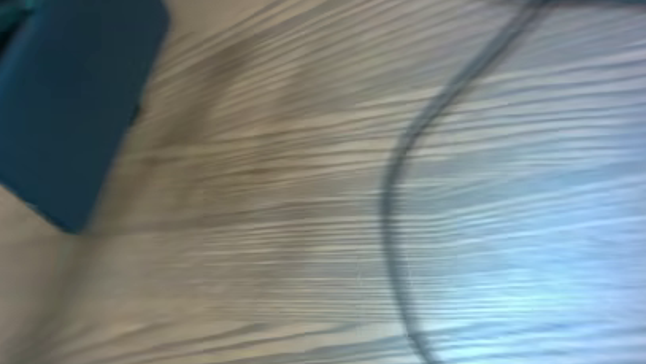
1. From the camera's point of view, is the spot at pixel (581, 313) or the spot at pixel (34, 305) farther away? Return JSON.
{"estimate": "spot at pixel (34, 305)"}
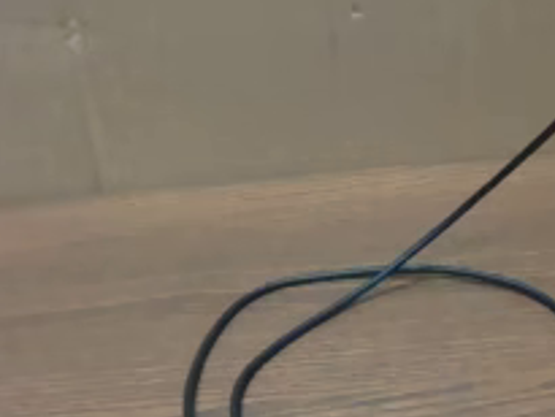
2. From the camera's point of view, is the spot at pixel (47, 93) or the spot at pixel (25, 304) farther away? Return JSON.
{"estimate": "spot at pixel (47, 93)"}
